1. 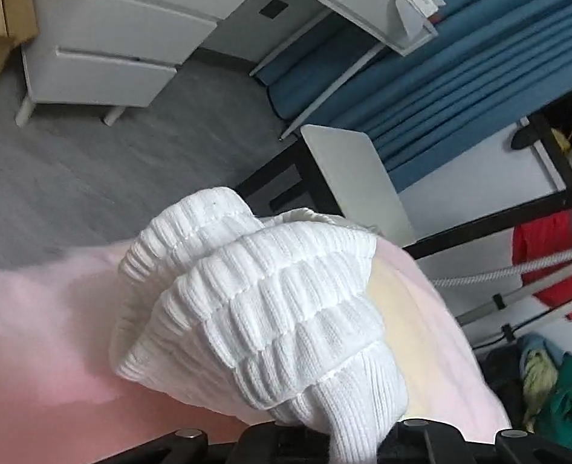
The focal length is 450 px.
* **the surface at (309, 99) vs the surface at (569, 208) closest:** the surface at (569, 208)
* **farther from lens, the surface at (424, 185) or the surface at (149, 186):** the surface at (424, 185)
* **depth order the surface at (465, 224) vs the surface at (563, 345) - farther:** the surface at (563, 345)
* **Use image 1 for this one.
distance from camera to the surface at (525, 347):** 4.6 feet
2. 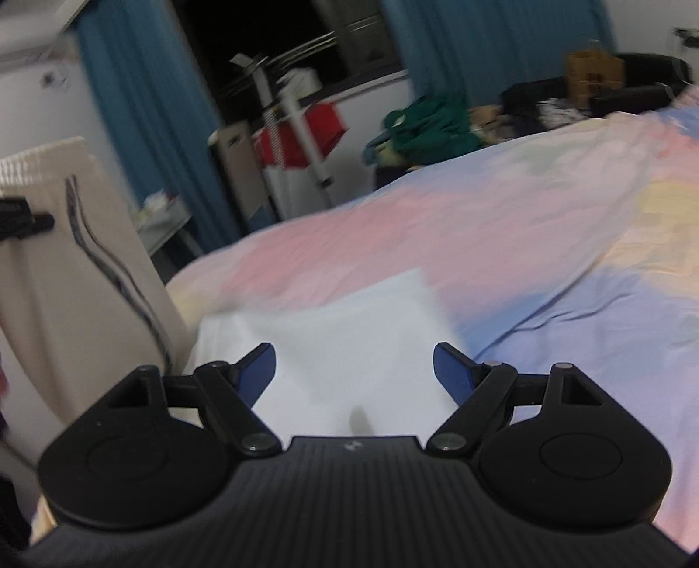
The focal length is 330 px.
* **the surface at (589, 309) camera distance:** 0.8 feet
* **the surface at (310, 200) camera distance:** 5.9 feet
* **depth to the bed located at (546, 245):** 1.2 feet
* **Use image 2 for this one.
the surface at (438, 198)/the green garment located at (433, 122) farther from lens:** the green garment located at (433, 122)
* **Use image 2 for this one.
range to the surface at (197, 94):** 5.1 feet
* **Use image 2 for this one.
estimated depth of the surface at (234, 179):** 3.6 feet
